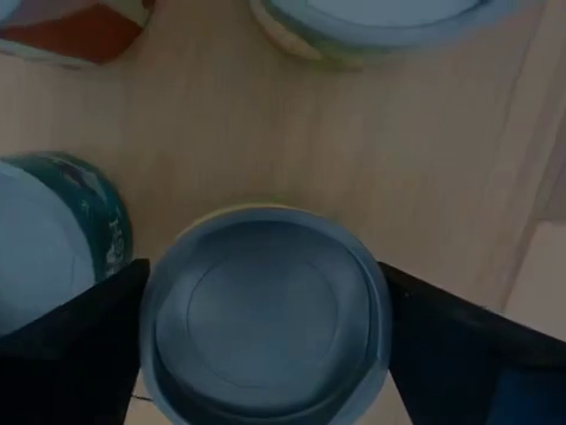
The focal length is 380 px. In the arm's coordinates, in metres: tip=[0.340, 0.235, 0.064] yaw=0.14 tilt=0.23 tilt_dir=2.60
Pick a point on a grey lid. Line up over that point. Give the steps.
Grey lid: pixel (260, 313)
Where the gripper would land: (268, 282)
Error right in the image ≈ -0.002 m
Error up in the image ≈ -0.006 m
Image right, in the arm's axes = (cos(yaw), sin(yaw)) = (cos(0.14), sin(0.14)) = (0.990, 0.140)
Image up, in the arm's axes = (-sin(yaw), cos(yaw)) = (-0.140, 0.990)
Move = error right × image right + error up × image up = -0.002 × (0.990, 0.140) + (-0.006) × (-0.140, 0.990) = (-0.001, -0.006) m
Target = tip + move = (0.340, 0.235) + (-0.001, -0.006) = (0.339, 0.229) m
Length of the move = √((-0.001)² + (-0.006)²) = 0.006 m
Already lined up (within 0.02 m)? 0.006 < 0.02, so yes
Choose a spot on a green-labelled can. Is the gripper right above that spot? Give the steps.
Green-labelled can: pixel (8, 255)
Where the gripper would land: (268, 282)
Error right in the image ≈ -0.081 m
Error up in the image ≈ 0.004 m
Image right, in the arm's axes = (cos(yaw), sin(yaw)) = (cos(0.14), sin(0.14)) = (0.990, 0.140)
Image up, in the arm's axes = (-sin(yaw), cos(yaw)) = (-0.140, 0.990)
Move = error right × image right + error up × image up = -0.081 × (0.990, 0.140) + 0.004 × (-0.140, 0.990) = (-0.081, -0.007) m
Target = tip + move = (0.340, 0.235) + (-0.081, -0.007) = (0.259, 0.228) m
Length of the move = √((-0.081)² + (-0.007)²) = 0.081 m
Lined up (within 0.02 m)? 0.081 ≥ 0.02, so no
